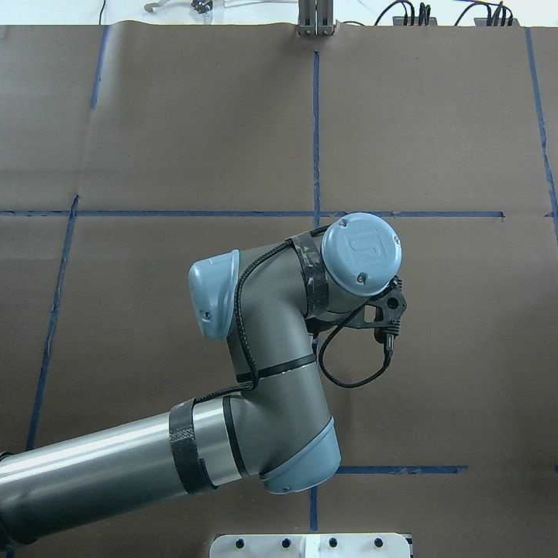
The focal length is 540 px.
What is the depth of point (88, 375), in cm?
79.6
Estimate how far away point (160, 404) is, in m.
0.79
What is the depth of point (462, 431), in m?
0.78
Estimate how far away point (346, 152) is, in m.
0.94
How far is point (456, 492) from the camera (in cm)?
75.0
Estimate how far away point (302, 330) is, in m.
0.49
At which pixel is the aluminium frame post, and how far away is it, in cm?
(315, 17), 99.1 cm
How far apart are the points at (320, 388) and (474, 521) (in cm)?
39.2
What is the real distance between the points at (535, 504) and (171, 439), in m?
0.53
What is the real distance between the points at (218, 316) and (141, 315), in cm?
40.7
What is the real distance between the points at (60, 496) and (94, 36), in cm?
89.1
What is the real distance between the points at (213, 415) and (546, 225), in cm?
65.5
